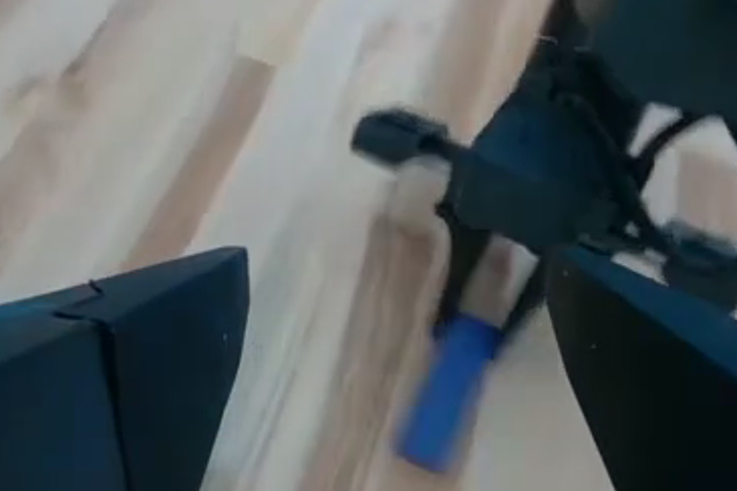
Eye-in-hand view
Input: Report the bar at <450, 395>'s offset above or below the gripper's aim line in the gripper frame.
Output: 0.163m down
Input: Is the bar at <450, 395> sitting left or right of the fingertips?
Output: right
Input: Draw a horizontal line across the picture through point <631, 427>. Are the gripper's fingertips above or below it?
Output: above
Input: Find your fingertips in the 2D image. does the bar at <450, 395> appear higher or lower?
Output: lower
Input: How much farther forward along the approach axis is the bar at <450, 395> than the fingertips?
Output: 0.168m
